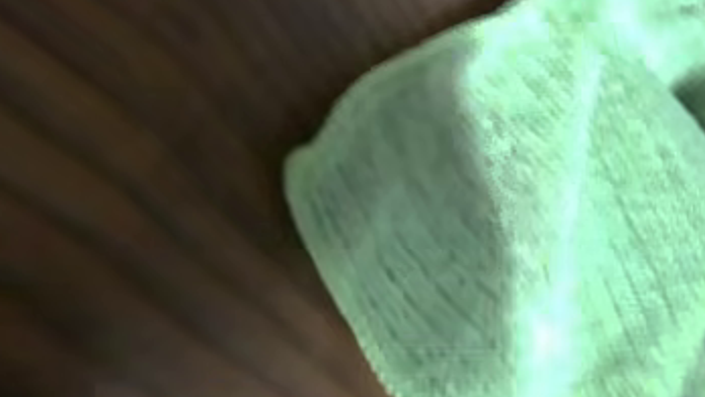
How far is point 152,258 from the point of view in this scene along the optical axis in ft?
0.37

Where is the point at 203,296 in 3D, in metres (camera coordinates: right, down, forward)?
(-0.026, 0.018, 0.119)

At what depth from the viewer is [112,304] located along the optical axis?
0.11 metres

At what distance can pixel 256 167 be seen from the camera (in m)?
0.12

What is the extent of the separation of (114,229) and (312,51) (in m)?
0.05

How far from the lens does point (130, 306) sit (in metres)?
0.11

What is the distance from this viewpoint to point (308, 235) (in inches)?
5.13

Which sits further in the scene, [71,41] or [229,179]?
[229,179]

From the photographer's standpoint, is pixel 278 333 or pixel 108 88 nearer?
pixel 108 88

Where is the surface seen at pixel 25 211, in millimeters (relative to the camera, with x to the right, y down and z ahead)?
(-47, 2, 97)

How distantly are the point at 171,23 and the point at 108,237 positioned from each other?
36 millimetres

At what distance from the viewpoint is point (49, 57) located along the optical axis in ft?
0.32

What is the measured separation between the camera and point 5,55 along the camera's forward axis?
93 millimetres

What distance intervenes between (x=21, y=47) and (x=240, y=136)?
3.9 cm

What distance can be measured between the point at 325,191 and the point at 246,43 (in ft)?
0.10

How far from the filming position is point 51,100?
0.10 m

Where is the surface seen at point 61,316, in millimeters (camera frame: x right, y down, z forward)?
(-44, 18, 101)

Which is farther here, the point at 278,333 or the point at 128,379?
the point at 278,333

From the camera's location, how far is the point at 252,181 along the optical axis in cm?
12.4

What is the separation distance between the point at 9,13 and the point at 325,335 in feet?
0.28
